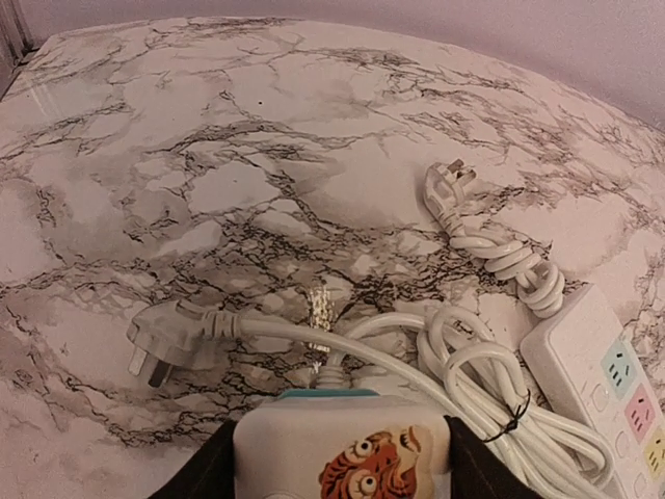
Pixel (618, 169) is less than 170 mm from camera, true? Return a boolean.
false
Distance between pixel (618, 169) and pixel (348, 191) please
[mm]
They're about 370 mm apart.
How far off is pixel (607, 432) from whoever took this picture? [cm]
Its depth is about 15.7 cm.
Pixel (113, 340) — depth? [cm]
16.1 cm from the camera.
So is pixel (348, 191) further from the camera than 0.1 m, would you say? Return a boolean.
true
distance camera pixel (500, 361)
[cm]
Depth: 15.8 cm.
